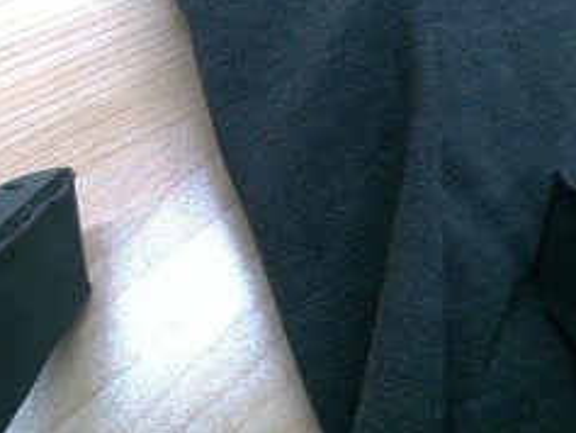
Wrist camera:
- camera-to-point 574,127 distance: 11.3 centimetres.
- camera-to-point 195,290 distance: 10.2 centimetres.
- camera-to-point 574,400 distance: 8.7 centimetres.
- camera-to-point 222,45 distance: 10.8 centimetres.
- camera-to-point 431,81 distance: 10.4 centimetres.
- camera-to-point 290,42 distance: 10.9 centimetres.
- est. distance point 290,42 to point 222,45: 1.4 centimetres.
- estimated 3D distance, point 431,81 to point 574,400: 6.2 centimetres.
